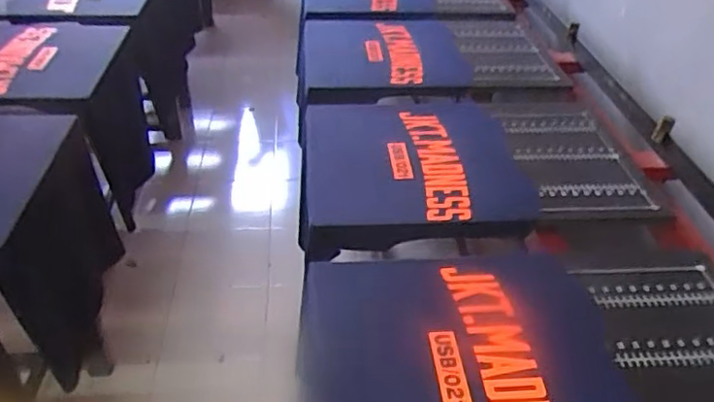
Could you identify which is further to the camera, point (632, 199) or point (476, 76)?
point (476, 76)

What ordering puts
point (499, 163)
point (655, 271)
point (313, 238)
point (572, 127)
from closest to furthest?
point (655, 271), point (313, 238), point (499, 163), point (572, 127)

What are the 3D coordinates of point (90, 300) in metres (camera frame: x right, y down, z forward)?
(-0.541, 0.202, 1.267)

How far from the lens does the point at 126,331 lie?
1.940 metres

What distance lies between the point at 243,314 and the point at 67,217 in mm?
826

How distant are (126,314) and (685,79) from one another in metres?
1.666

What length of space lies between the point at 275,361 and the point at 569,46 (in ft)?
3.901

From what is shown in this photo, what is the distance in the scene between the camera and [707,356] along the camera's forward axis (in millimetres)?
778

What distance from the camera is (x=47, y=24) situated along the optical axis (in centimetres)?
147.9

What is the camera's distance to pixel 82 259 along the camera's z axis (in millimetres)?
1262

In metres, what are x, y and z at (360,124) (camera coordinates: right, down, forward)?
(0.007, -0.149, 1.217)

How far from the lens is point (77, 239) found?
1.250 metres

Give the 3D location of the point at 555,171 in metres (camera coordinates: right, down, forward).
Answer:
(0.351, -0.052, 1.102)

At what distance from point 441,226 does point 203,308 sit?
1202 millimetres

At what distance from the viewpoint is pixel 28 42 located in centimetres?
138.7

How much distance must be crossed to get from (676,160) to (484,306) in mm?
534

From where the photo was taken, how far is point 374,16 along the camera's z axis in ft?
5.258

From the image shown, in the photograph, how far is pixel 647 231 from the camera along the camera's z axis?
0.965 meters

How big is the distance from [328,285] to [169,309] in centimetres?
128.5

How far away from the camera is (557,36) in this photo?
1.578m

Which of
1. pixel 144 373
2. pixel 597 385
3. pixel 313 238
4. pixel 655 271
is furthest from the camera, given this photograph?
pixel 144 373

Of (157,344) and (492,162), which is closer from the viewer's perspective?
(492,162)

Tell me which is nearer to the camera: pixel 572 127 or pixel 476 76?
pixel 572 127
